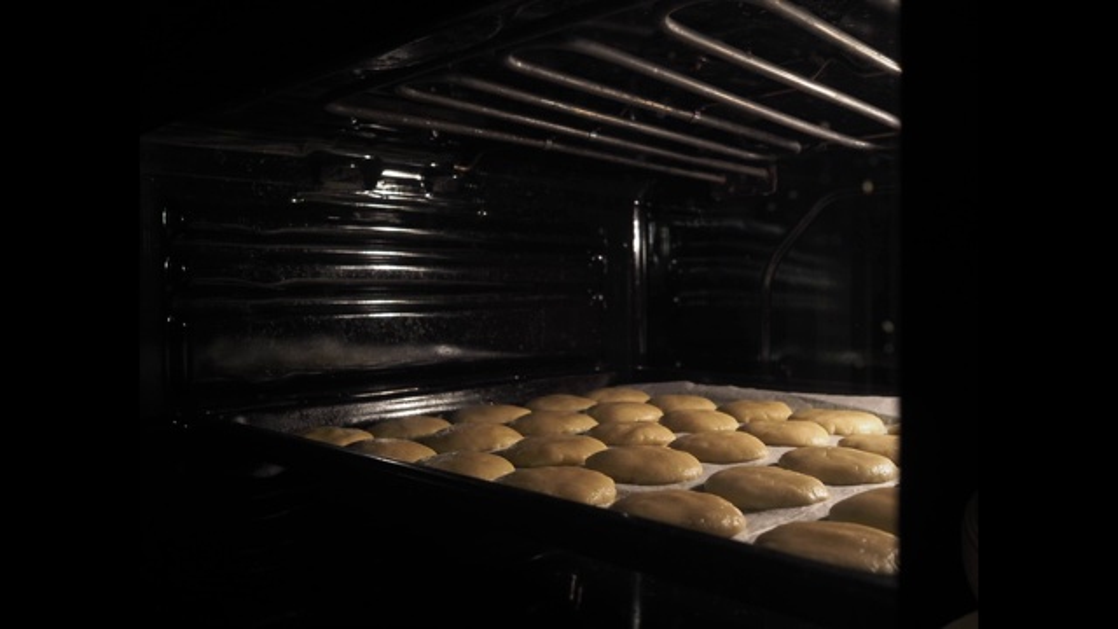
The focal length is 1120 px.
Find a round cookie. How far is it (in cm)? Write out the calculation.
Pixel: (835, 544)
Edges: (759, 535), (897, 554)
Size in the image = √((897 − 759)² + (554 − 535)²) = 139 px
Actual size ≈ 7.0 cm
Distance = focal length × actual size / size in the image = 1120 × 7.0 / 139 = 56.4 cm
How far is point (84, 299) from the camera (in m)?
0.682
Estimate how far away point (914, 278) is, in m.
0.357
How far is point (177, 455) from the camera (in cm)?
69.5
